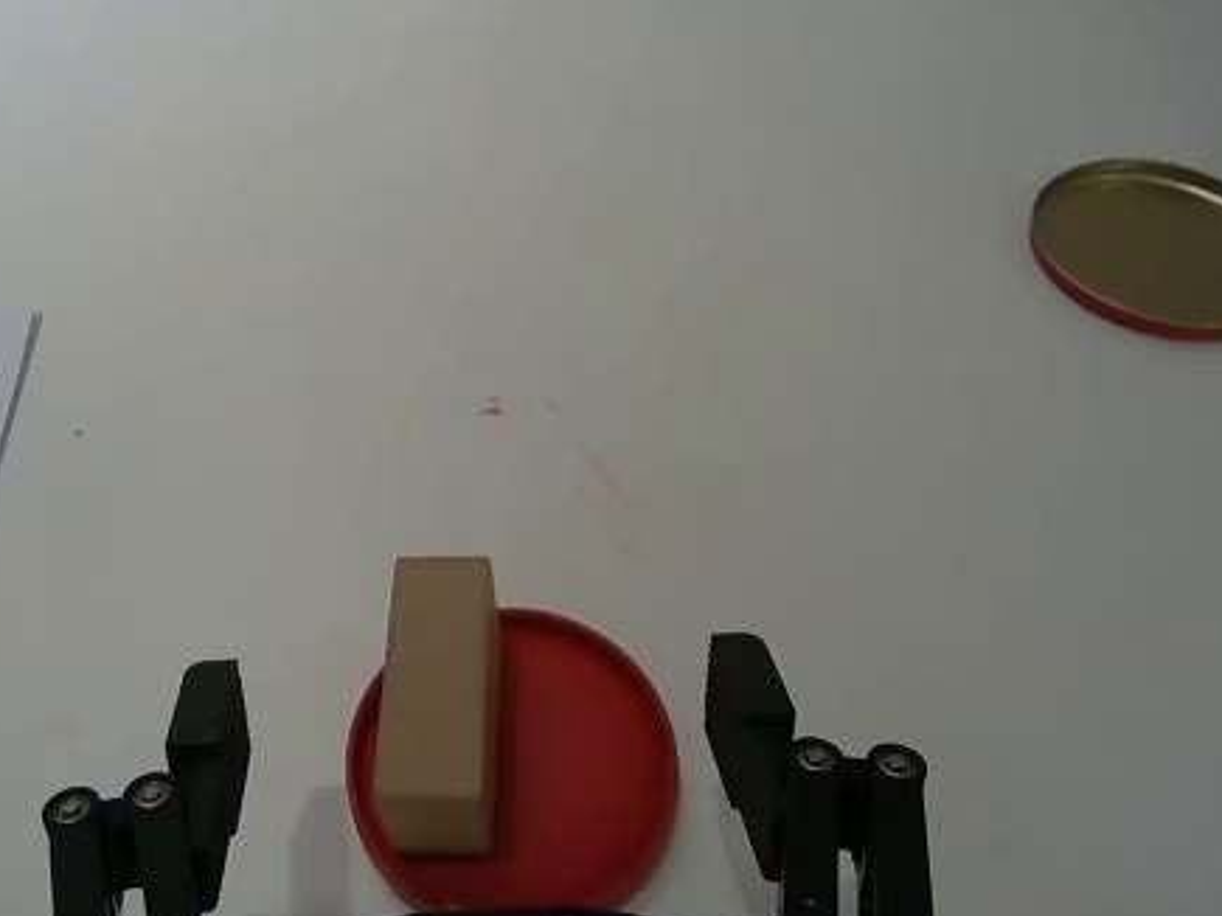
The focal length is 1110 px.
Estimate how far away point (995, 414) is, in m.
0.262
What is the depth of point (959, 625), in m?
0.232
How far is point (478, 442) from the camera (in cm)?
26.9
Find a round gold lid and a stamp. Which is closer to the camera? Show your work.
Round gold lid: at (1167, 245), depth ≈ 28.3 cm
Stamp: at (439, 701), depth ≈ 18.7 cm
Comparison: 18.7 < 28.3
Closer: stamp
